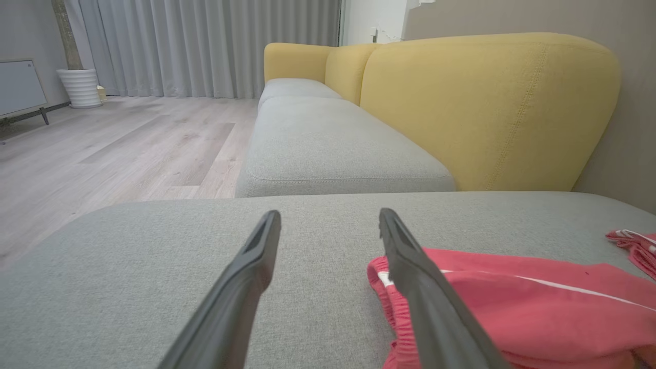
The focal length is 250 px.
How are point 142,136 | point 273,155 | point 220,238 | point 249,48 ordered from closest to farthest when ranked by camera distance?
point 220,238
point 273,155
point 142,136
point 249,48

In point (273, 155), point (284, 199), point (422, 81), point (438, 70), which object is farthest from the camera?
point (422, 81)

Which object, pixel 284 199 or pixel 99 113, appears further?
pixel 99 113

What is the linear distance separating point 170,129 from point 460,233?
223.5 centimetres

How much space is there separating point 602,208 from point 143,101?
12.514 feet

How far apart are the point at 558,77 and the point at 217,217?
2.345ft

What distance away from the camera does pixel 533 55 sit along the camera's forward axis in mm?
517

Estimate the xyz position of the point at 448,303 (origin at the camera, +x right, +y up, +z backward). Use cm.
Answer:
(3.1, -2.8, -6.4)

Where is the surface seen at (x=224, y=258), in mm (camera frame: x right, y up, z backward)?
(-113, -69, -273)

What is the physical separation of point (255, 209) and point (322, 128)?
1.625 ft

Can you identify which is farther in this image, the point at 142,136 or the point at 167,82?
the point at 167,82

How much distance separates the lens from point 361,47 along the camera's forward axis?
1.618 metres

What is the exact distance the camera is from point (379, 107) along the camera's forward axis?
1244 millimetres

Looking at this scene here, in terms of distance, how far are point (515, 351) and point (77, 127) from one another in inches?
108.81

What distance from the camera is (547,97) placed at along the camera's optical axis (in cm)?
51.5

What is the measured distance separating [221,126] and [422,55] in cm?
177.0

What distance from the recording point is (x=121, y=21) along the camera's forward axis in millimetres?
2812

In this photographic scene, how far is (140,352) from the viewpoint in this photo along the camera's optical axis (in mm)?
183

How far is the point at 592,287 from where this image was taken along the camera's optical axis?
20.6cm

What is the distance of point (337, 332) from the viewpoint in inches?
8.03

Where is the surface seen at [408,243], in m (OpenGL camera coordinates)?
(0.028, -0.017, -0.087)

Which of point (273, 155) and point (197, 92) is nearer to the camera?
point (273, 155)

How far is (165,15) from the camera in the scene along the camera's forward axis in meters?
2.865
